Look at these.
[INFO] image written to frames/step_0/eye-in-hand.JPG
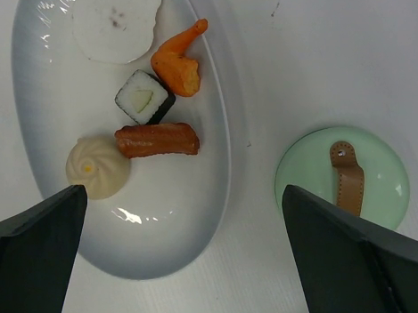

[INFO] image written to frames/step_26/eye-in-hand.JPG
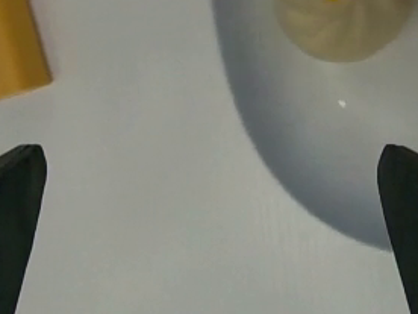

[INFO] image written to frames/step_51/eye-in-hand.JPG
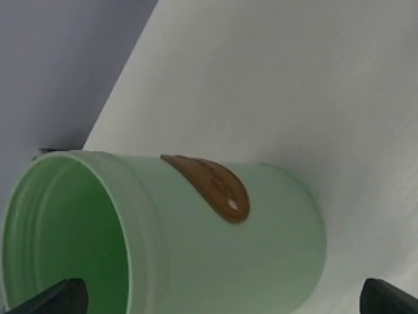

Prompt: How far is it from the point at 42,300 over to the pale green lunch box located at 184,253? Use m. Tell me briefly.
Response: Around 0.108 m.

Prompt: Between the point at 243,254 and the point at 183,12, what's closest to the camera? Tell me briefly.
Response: The point at 243,254 is nearer the lens.

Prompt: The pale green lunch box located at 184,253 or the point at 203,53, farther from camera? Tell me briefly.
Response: My answer is the point at 203,53.

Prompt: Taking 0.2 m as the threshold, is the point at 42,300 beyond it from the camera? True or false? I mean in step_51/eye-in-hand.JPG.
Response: False.

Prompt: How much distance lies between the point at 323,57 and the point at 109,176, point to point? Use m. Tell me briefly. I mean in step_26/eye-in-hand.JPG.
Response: Close to 0.167 m.

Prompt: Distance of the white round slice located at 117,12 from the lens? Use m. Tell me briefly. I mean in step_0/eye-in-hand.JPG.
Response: 0.317 m from the camera.

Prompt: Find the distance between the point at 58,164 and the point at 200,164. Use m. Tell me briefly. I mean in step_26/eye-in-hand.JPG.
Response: I'd say 0.104 m.

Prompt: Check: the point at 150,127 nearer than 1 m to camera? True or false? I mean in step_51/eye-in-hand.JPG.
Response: True.

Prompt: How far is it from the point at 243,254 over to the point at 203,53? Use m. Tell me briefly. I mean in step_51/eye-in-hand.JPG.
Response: Approximately 0.179 m.

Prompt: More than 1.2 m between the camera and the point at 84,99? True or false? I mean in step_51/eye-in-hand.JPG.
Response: False.

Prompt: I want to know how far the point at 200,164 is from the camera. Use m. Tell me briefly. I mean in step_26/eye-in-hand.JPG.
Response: That's 0.336 m.

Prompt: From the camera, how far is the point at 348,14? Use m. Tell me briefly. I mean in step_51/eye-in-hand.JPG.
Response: Its depth is about 0.308 m.

